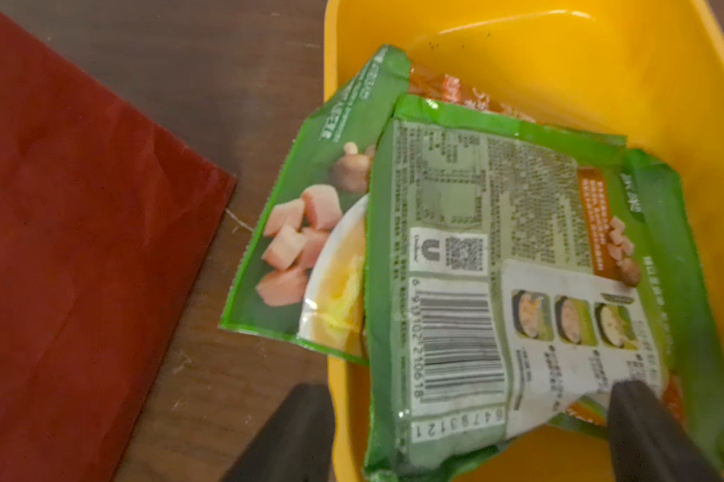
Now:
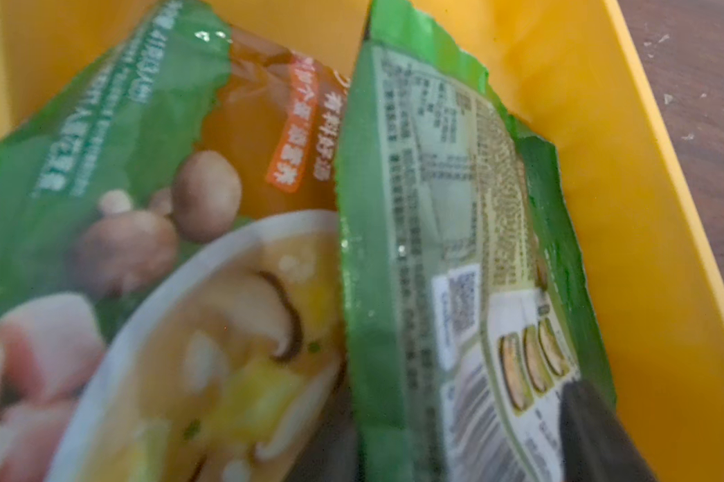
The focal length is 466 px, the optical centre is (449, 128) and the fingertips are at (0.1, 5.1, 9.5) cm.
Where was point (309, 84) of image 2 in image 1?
[454, 94]
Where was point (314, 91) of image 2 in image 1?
[457, 98]
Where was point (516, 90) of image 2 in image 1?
[648, 103]
